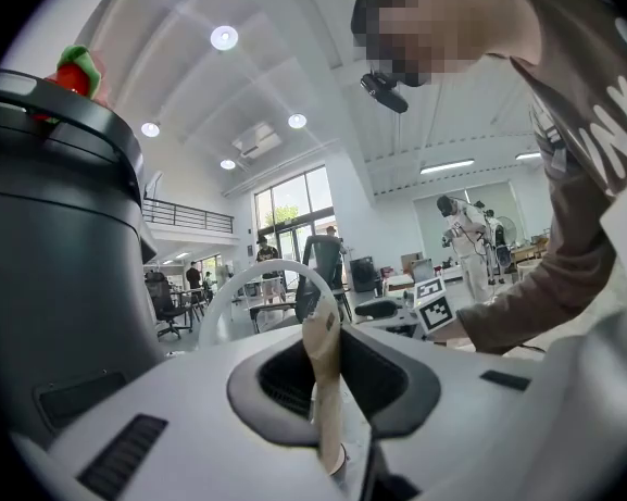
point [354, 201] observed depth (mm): 4665
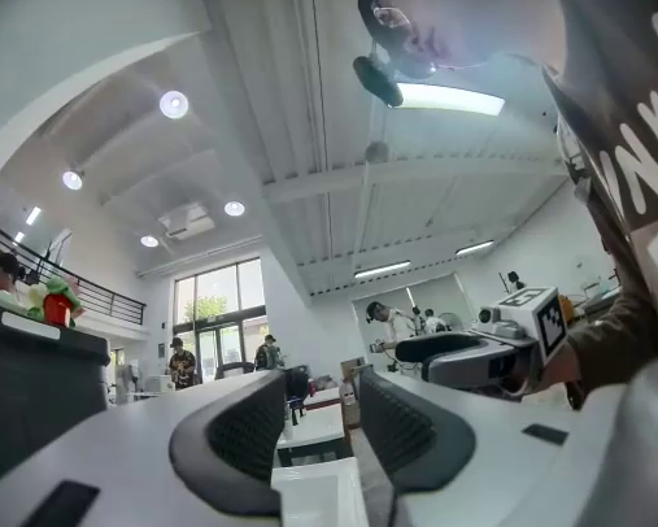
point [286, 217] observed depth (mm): 2371
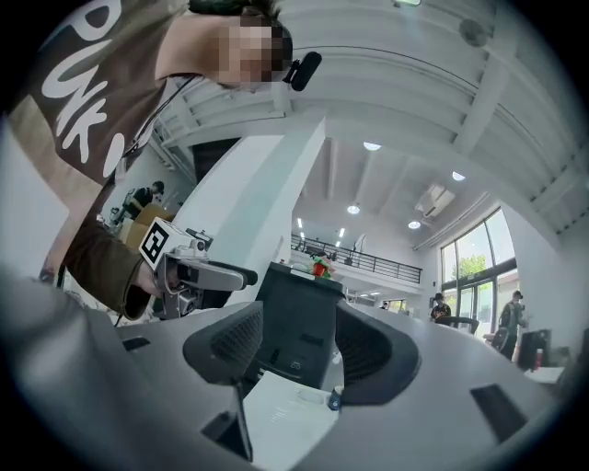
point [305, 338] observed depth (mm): 602
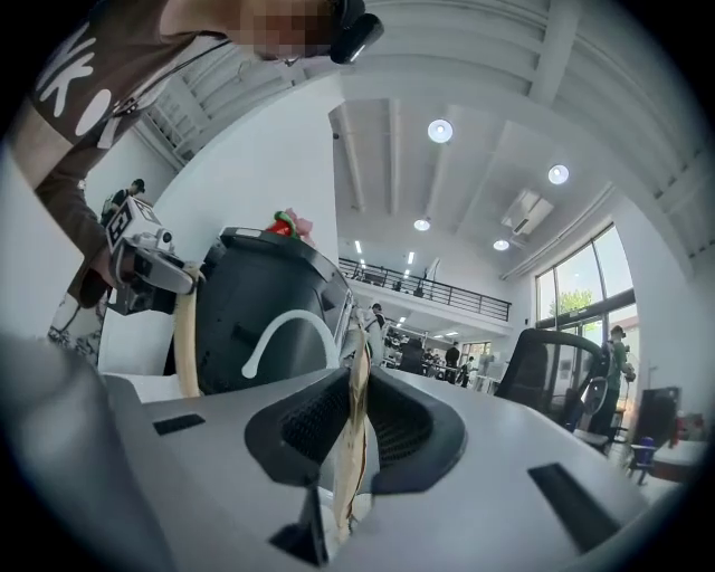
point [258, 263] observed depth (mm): 519
